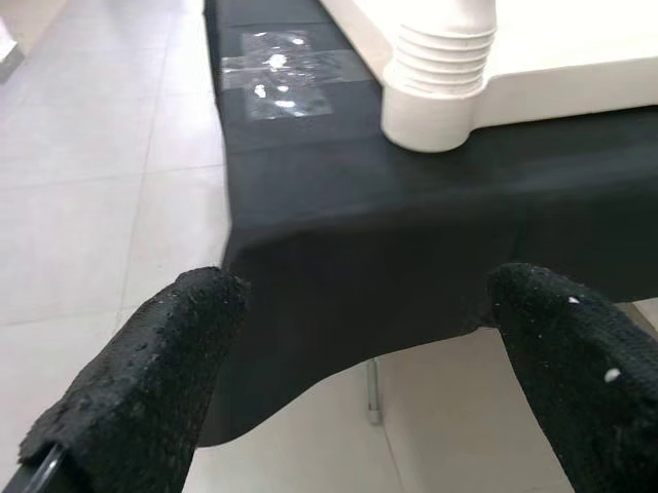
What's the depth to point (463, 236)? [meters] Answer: 0.224 meters
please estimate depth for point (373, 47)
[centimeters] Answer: 31.3 centimeters
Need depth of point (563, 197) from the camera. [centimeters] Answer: 22.7 centimeters
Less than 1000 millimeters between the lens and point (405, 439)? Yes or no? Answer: yes
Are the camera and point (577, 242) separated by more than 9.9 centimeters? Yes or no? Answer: yes
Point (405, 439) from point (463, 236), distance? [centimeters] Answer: 76.6 centimeters
